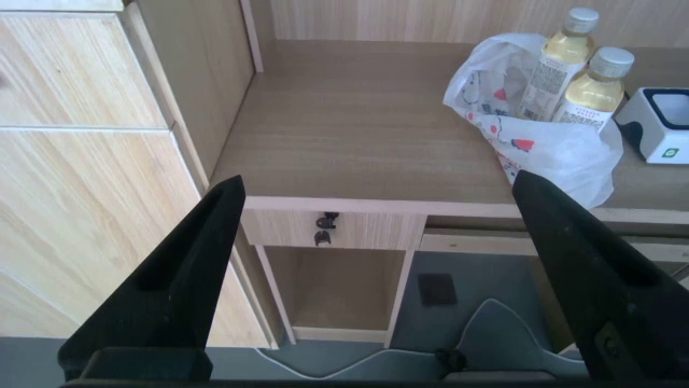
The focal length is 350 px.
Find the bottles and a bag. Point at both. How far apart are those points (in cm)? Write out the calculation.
Bottles: pixel (596, 92), depth ≈ 41.3 cm
Bag: pixel (539, 140), depth ≈ 42.8 cm
Offset in the image plane ≈ 8.1 cm
Depth offset = 42.8 − 41.3 = 1.5 cm
Straight-line distance = √(offset in the image plane² + depth offset²) = √(8.1² + 1.5²) = 8.2 cm
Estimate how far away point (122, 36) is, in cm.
31.0
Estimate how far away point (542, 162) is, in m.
0.43
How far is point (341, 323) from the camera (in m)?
0.93
